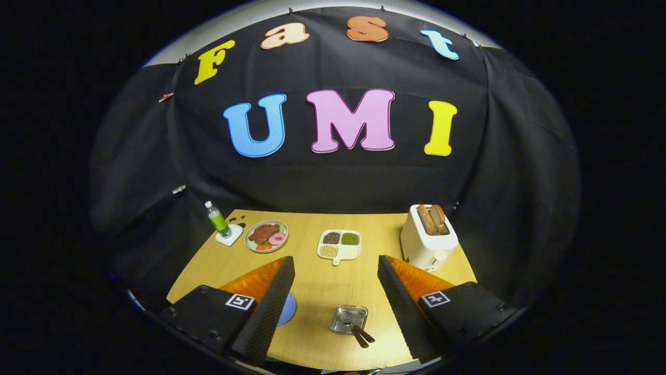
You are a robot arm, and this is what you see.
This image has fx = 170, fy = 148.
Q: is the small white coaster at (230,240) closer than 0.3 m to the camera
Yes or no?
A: No
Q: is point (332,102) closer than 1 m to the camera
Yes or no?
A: Yes
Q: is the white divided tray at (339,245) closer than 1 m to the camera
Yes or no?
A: Yes
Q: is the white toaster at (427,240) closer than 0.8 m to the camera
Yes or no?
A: Yes
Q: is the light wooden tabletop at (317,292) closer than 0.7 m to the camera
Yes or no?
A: Yes
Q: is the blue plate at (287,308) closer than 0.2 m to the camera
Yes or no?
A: No
